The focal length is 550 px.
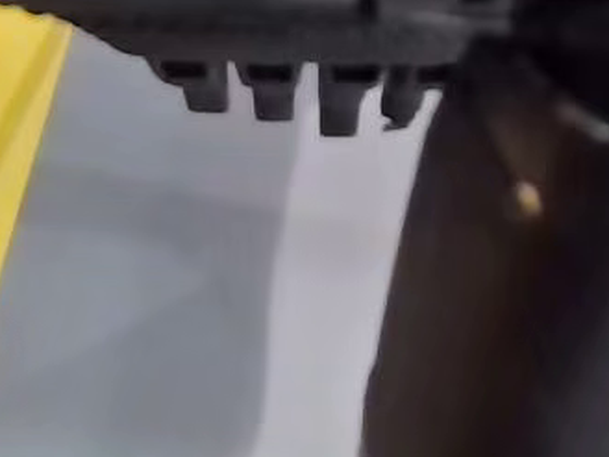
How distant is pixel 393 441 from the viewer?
6.7 centimetres

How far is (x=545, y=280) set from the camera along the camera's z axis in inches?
1.86

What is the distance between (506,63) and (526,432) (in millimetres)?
35

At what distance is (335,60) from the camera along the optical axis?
0.073 m

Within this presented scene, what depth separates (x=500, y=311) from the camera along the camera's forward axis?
5.1 cm

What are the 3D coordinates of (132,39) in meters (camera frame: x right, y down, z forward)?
(-0.021, -0.023, 0.066)

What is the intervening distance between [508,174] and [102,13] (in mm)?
45

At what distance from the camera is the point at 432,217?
0.062 metres

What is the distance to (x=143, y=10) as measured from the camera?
56 mm

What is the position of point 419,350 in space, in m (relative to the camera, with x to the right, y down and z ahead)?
(0.013, 0.013, 0.062)

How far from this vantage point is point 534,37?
54 mm

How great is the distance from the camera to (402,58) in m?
0.070

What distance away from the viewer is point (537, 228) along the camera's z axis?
4.7cm

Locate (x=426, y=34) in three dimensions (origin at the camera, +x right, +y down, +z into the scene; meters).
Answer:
(0.014, -0.021, 0.059)
